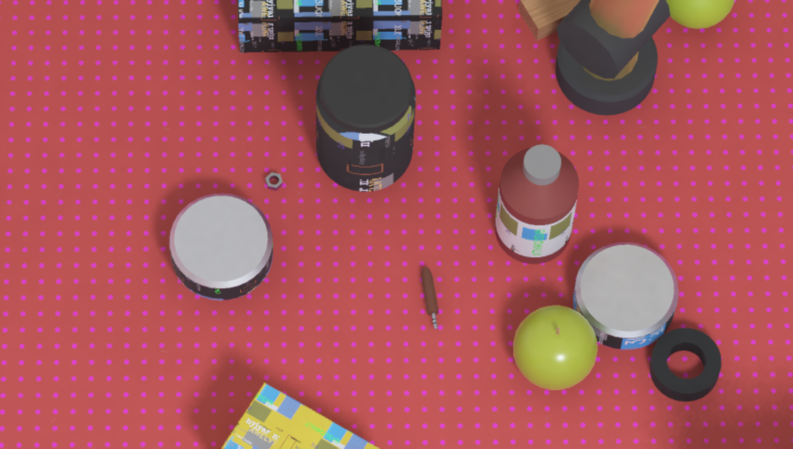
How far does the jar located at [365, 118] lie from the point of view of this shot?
2.88 meters
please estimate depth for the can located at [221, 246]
2.93 meters
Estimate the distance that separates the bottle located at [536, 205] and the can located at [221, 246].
0.27 meters
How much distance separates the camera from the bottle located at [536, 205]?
2.88 meters
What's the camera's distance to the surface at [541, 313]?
2.89 meters
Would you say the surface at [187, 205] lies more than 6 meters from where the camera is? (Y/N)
N
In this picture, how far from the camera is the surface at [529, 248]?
2.94 meters
